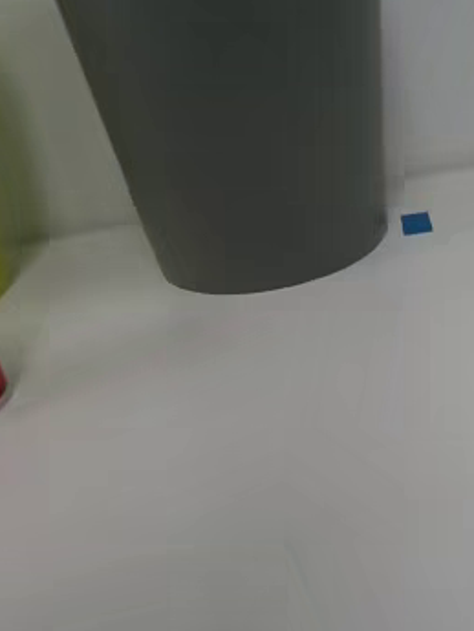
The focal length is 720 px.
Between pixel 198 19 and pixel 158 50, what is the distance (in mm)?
27

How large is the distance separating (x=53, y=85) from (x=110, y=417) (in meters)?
0.330

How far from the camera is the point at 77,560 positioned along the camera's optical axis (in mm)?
257

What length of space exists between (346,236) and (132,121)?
0.465ft

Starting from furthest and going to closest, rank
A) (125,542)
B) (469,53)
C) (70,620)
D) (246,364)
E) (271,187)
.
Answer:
(469,53), (271,187), (246,364), (125,542), (70,620)

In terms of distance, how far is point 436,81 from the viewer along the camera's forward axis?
0.543 m

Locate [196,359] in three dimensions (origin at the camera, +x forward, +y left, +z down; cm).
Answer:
(37.4, 2.1, 2.3)

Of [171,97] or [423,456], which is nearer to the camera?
[423,456]

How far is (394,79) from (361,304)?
0.776 feet

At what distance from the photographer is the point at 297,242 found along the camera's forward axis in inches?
16.54

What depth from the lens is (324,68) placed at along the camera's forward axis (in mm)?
383

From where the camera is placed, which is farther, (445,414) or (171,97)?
(171,97)

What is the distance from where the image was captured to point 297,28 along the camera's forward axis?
0.367 metres

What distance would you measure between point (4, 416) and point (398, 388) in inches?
7.66

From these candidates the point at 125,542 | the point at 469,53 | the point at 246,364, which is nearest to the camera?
the point at 125,542

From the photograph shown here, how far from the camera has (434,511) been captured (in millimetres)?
242

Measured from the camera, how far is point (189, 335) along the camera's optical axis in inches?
15.83

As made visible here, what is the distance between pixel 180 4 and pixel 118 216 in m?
0.278

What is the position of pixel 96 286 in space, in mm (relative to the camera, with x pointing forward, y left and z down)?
(499, 97, -20)

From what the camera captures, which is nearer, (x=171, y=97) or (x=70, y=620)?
(x=70, y=620)

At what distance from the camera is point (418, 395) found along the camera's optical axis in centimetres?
30.5

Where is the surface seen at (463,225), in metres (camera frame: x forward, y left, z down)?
(0.464, -0.148, -0.058)

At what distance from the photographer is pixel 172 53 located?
36.9 cm
